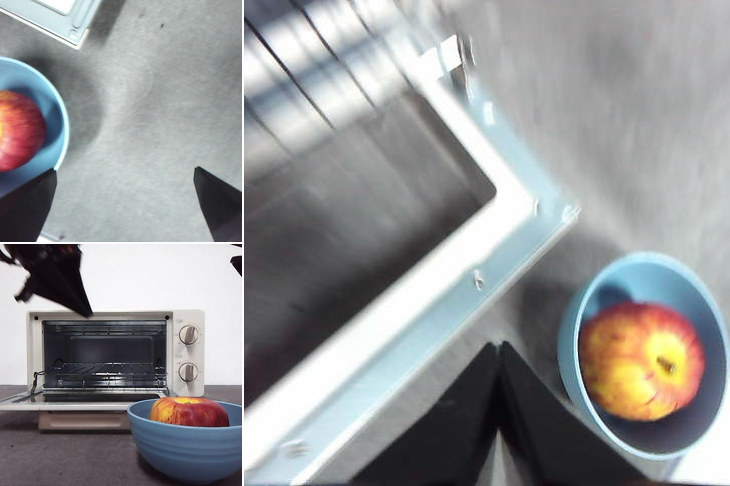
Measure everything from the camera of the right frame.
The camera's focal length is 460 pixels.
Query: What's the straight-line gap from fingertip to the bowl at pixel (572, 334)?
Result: 15.5 cm
